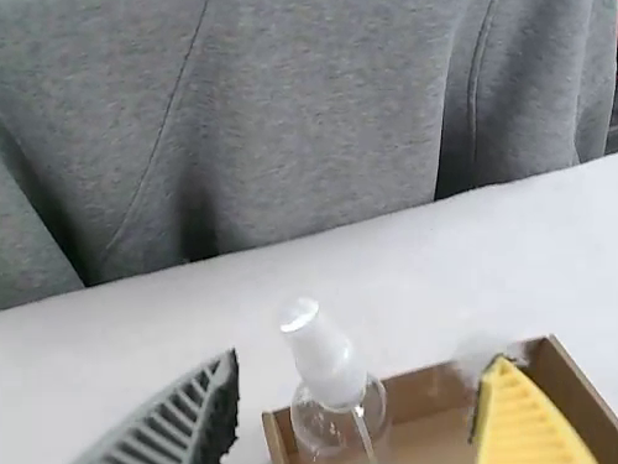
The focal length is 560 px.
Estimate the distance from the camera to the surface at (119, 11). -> 30.4 centimetres
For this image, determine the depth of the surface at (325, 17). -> 33.4 centimetres
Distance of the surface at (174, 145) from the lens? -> 37.4 centimetres
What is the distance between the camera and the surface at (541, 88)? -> 44.3 centimetres
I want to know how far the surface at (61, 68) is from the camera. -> 32.1 centimetres
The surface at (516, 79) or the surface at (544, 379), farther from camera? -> The surface at (516, 79)
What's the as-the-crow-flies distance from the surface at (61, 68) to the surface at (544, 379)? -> 31.4 centimetres
